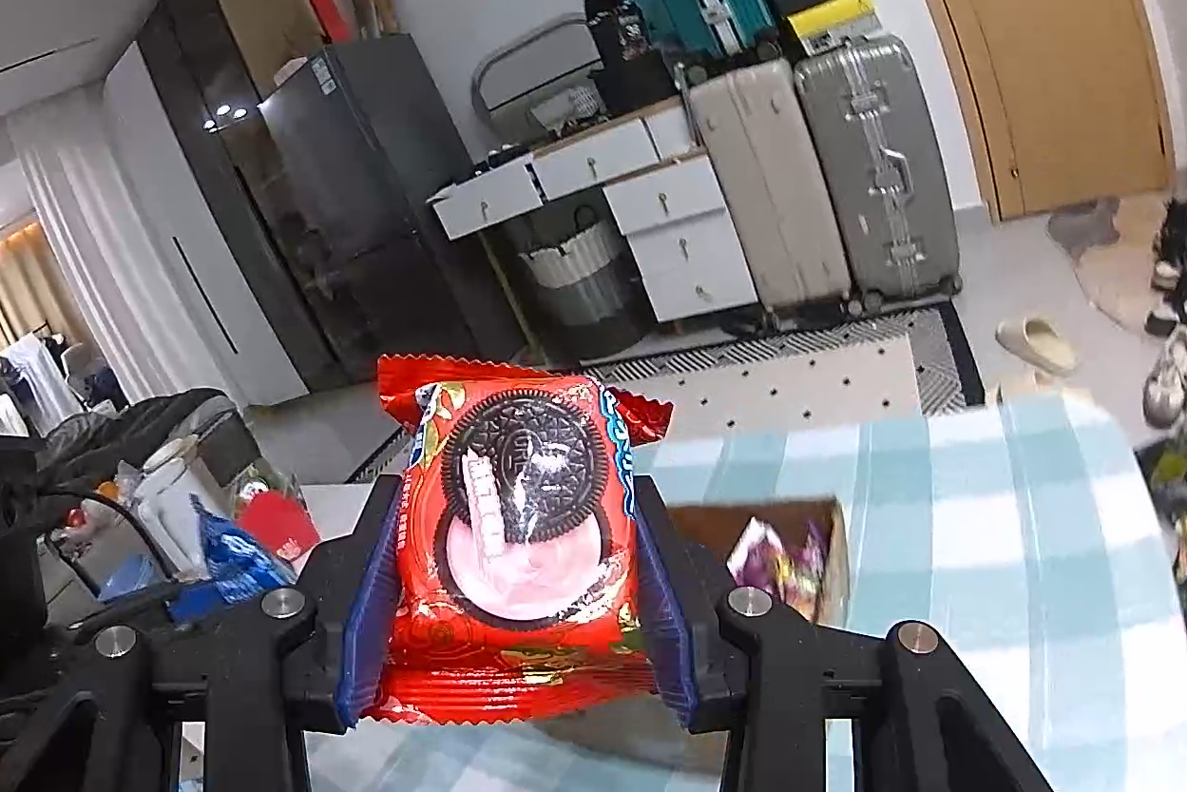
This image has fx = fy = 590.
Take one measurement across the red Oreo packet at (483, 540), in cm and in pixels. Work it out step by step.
Actual size ≈ 4.1 cm
Edges: (398, 538), (635, 544)
Size in the image = sqrt((635 - 398)^2 + (544 - 538)^2) = 237 px
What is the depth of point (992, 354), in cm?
118.4
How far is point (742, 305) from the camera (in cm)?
200.2
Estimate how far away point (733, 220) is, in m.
1.774
